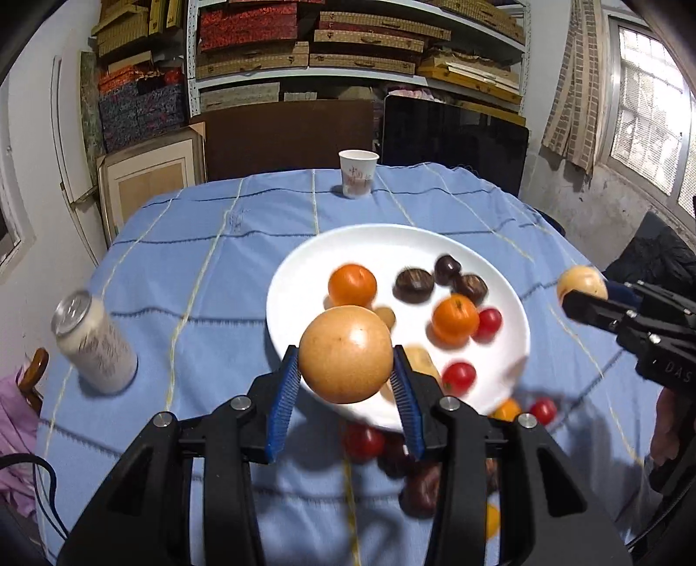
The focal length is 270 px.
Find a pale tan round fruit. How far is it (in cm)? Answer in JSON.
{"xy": [346, 354], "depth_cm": 10.2}
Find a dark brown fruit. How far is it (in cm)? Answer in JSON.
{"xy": [470, 285], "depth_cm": 26.4}
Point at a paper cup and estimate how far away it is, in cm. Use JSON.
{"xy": [359, 163], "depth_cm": 43.1}
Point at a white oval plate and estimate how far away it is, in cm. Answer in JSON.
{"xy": [387, 248], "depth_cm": 33.0}
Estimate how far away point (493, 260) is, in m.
0.357
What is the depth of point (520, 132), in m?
1.172
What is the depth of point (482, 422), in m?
0.064
